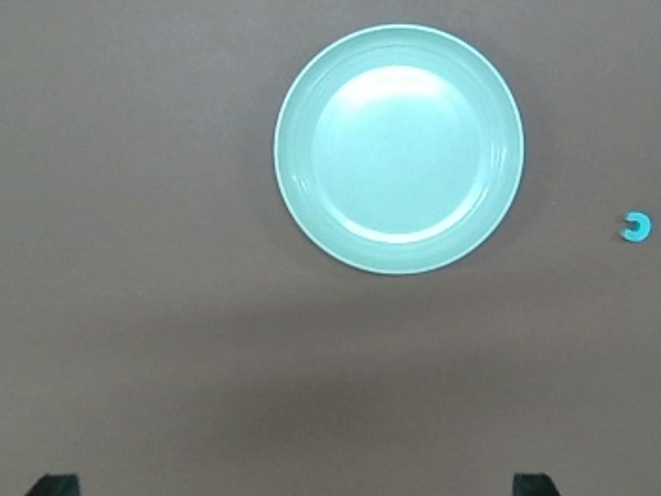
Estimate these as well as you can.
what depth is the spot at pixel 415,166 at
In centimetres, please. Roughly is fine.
59 cm

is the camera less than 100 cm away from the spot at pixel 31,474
yes

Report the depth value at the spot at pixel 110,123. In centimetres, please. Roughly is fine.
60 cm

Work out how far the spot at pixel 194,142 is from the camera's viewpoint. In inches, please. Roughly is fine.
24 in

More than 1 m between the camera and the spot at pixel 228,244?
no

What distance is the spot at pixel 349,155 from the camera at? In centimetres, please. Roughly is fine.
59 cm

